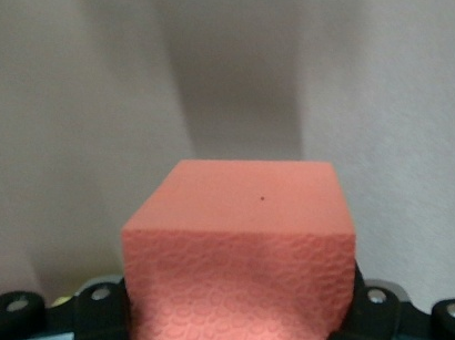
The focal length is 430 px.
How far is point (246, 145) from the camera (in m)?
0.241
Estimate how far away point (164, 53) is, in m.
0.231
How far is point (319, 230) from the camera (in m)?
0.113
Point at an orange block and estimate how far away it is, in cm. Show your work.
Position in the image: (239, 248)
Endpoints: (124, 264), (354, 264)
Span in the image = 354 - 124 = 230 px
Physical span ~ 6.1 cm
Depth = focal length * physical span / span in the image = 430 * 6.1 / 230 = 11.4 cm
